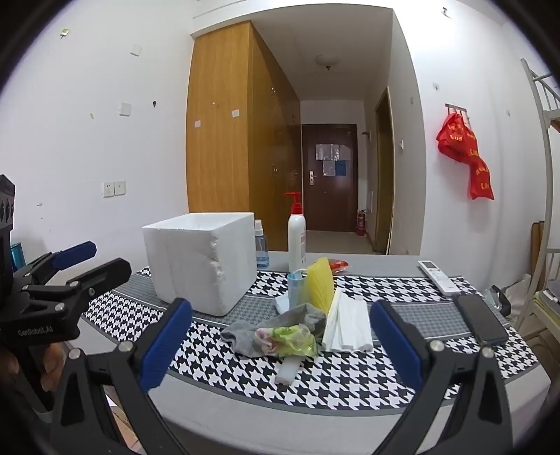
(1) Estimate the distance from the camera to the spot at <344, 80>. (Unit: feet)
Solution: 8
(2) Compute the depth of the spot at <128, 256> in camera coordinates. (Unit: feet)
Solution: 4
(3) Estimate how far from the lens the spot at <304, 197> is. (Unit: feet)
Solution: 13
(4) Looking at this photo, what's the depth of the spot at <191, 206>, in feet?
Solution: 6
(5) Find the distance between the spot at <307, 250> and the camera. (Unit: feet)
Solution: 10
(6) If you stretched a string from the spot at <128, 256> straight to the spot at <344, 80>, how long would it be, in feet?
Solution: 11
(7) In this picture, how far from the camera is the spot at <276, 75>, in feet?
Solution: 7
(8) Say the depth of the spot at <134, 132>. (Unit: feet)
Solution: 3
